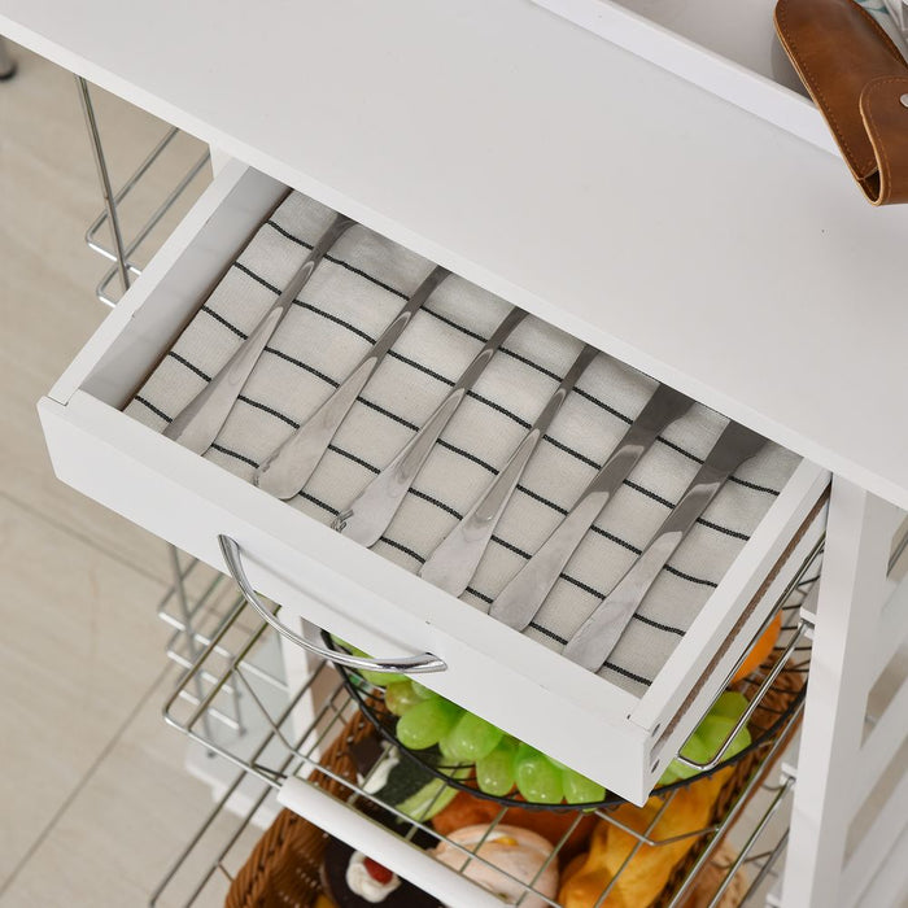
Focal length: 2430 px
Looking at this photo, what's the depth of the white drawer front at (358, 572)? Measure in centimetres. The camera is 114.1 cm from the white drawer front at (358, 572).
The black wire fruit basket at (760, 723) is how far from the camera? Measure in centimetres. It's about 146.3 cm away.
What's the range from the camera to the spot at (828, 235)? Measure in centimetres. 112.8 cm or so.
Guess how far the spot at (824, 195) is from the lens. Measure in centimetres. Depth: 113.8 cm.
Please tell me the depth of the spot at (215, 527) as seen from the camera. Measure in centimetres. About 117.3 cm from the camera.
What's the straight distance from the black wire fruit basket at (760, 723) over to the white drawer front at (358, 572)? Measure in centimetres. About 40.9 cm.
